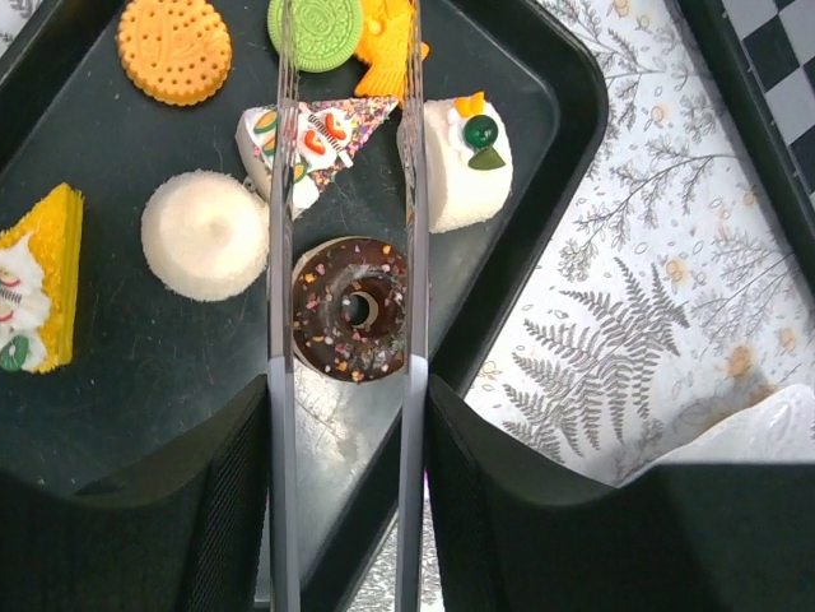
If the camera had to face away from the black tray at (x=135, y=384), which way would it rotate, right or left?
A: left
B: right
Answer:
B
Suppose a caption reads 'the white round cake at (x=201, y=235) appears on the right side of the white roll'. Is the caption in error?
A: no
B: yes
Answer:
B
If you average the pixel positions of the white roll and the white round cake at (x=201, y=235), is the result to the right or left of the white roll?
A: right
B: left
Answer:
B
